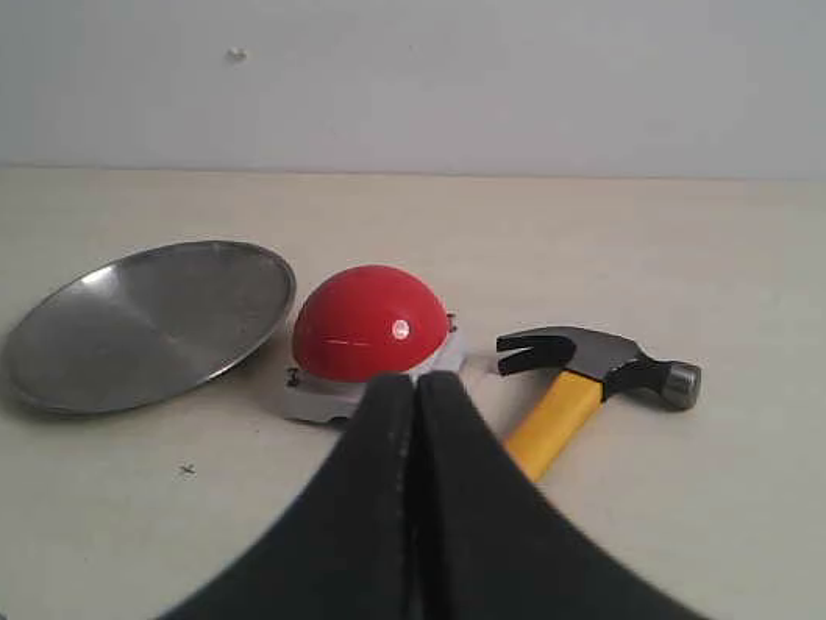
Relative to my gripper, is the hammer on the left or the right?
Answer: Right
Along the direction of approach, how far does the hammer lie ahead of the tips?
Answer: 0.266 m
